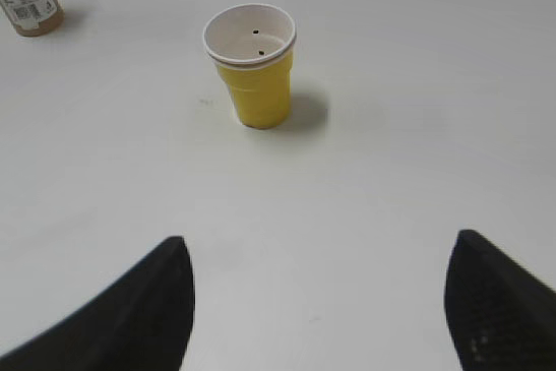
A grasp on the paper cup at pixel column 249, row 38 requires a jaw opening of about 2.2 in.
In this image, the depth of the bottle at pixel column 27, row 1 is roughly 19.1 in.
The distance from the bottle at pixel column 27, row 1 to the paper cup at pixel column 249, row 38 is 9.5 in.
The paper cup at pixel column 249, row 38 appears at a camera distance of 16.3 in.
